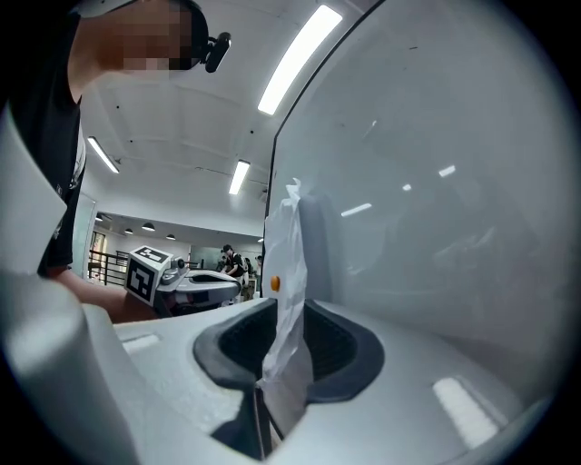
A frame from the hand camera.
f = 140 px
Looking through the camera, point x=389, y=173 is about 8.4 cm away.
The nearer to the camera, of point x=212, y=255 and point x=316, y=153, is point x=316, y=153.
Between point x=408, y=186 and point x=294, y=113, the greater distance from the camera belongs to point x=294, y=113.
